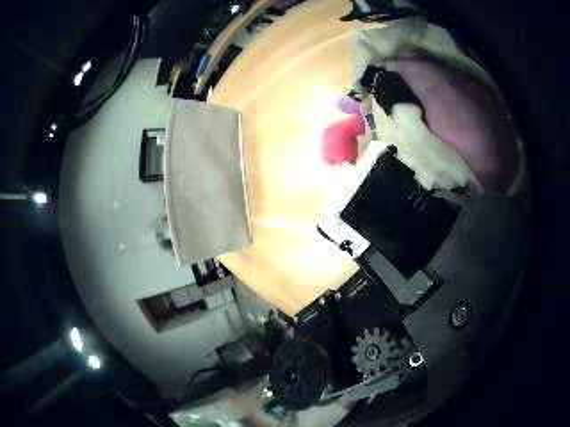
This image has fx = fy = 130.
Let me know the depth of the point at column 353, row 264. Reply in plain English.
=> 142 millimetres from the camera.
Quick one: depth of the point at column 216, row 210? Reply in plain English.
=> I'd estimate 239 millimetres.
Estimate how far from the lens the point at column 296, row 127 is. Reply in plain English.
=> I'd say 173 millimetres.
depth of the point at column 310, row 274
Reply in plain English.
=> I'd say 191 millimetres.
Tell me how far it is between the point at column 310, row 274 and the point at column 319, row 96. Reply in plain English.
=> ~251 millimetres
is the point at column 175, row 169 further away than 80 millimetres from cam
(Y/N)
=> Y
